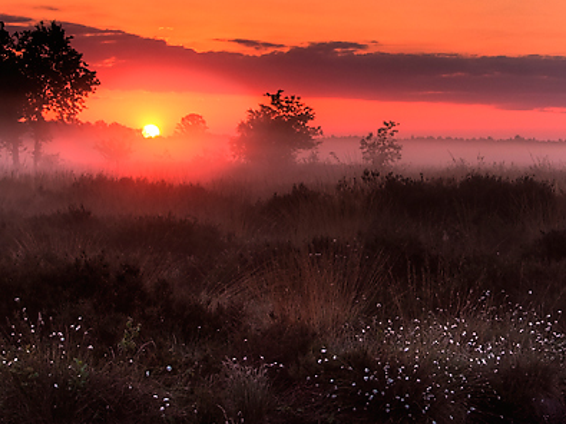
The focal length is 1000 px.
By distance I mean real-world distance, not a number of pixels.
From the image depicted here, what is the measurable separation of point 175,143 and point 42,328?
56.8 metres

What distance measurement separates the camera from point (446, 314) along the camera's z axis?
1066 centimetres

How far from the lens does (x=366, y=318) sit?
10.6m

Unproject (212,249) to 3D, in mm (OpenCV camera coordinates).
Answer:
(-920, 507, 13637)

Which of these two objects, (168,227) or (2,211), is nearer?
(168,227)

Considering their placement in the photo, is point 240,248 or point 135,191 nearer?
point 240,248

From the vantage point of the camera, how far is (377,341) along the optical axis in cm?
914

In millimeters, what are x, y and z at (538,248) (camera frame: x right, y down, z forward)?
(3377, 491, 12967)

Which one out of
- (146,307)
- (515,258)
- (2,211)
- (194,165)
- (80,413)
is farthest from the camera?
(194,165)

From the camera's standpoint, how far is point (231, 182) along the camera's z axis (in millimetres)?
25789

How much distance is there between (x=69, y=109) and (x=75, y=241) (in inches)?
1147

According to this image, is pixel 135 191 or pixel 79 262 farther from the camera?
pixel 135 191

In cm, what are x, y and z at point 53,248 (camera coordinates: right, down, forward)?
(-279, 45, 1281)

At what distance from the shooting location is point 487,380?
8655 millimetres

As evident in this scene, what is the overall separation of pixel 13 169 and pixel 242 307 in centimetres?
2453

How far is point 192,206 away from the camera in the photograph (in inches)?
748

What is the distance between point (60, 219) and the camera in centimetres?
1551

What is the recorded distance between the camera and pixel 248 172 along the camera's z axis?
34371 mm

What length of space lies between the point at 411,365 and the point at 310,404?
95 centimetres

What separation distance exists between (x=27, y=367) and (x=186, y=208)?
10.4m

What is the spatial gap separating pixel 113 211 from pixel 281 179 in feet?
32.8

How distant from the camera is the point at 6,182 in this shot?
2640 centimetres

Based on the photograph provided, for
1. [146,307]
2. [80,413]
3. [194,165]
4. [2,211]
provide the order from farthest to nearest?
[194,165] → [2,211] → [146,307] → [80,413]
